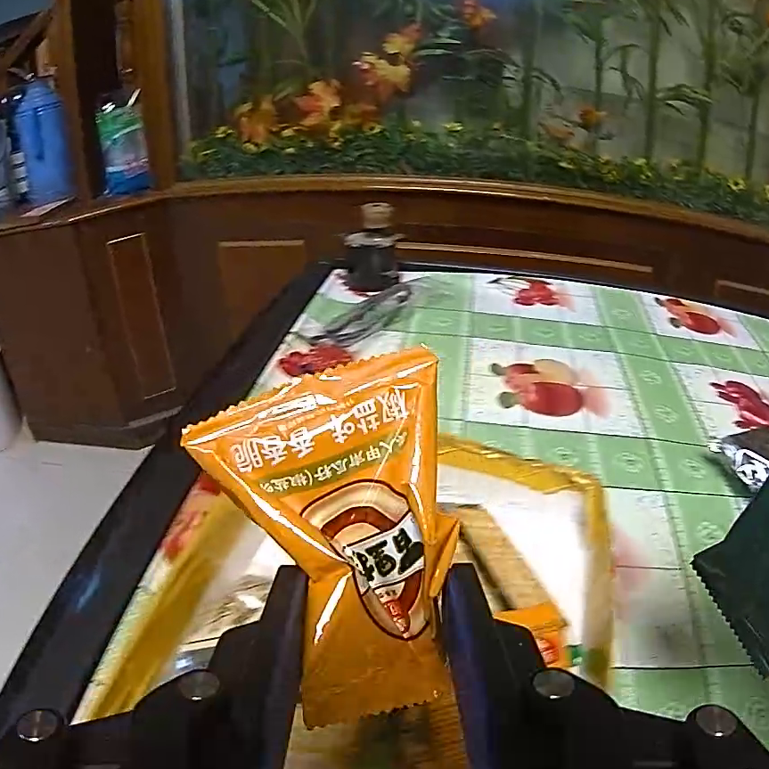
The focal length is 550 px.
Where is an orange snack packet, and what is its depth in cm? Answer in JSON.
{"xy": [329, 460], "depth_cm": 12.3}
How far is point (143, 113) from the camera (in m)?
1.089
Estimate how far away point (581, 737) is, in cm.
6.4
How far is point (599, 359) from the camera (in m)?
0.472
